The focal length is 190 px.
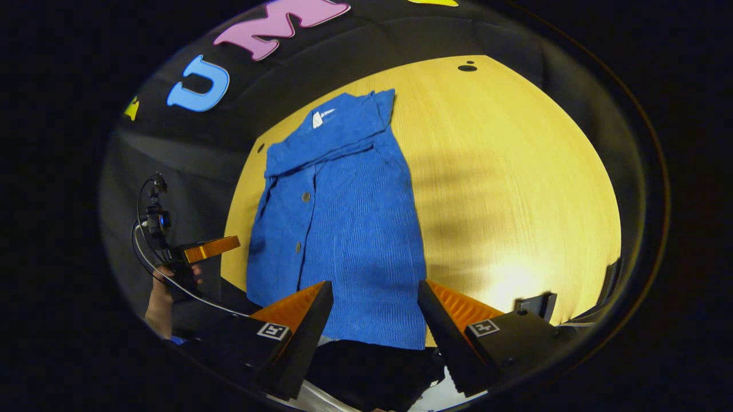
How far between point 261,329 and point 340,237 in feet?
0.705

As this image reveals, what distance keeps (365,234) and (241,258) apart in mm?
480

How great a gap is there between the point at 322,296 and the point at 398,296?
0.117 m

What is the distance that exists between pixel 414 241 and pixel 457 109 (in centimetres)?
28.1

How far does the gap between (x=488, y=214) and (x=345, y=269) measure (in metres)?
0.210

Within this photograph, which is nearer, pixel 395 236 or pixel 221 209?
pixel 395 236

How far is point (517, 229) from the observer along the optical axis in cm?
16.3

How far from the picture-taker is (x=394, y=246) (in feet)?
0.741

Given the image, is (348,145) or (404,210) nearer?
(404,210)

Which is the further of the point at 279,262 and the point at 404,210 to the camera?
the point at 279,262

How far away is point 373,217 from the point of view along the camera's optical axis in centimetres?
25.7

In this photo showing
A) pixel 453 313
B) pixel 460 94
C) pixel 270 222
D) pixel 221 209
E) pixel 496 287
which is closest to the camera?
pixel 453 313

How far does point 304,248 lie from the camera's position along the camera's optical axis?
0.308 metres

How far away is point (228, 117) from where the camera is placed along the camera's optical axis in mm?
526

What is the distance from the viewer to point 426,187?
0.243 m

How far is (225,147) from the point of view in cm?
74.0

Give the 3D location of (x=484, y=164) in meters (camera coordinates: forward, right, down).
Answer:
(0.210, 0.162, -0.073)

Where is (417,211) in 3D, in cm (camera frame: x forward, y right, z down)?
(23.8, 6.7, 0.1)

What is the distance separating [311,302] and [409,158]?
0.259 metres

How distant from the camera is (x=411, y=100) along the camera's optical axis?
32.5 cm

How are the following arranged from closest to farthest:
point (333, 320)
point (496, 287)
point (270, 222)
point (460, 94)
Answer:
1. point (496, 287)
2. point (333, 320)
3. point (460, 94)
4. point (270, 222)

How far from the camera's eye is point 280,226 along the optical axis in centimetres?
37.4

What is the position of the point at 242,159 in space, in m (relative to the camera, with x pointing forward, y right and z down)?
(0.866, -0.745, -0.342)
